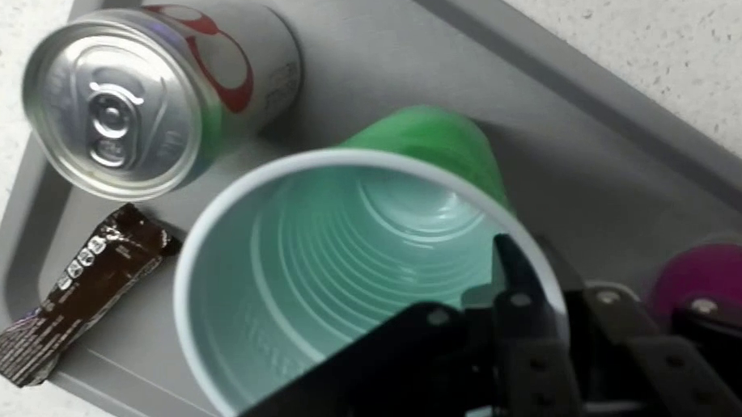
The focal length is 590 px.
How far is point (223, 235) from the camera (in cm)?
15.0
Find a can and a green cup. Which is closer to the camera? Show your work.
Can: pixel (159, 81), depth ≈ 16.8 cm
Green cup: pixel (346, 234), depth ≈ 22.5 cm
Comparison: 16.8 < 22.5
Answer: can
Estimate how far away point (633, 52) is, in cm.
25.5
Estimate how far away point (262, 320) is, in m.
0.175
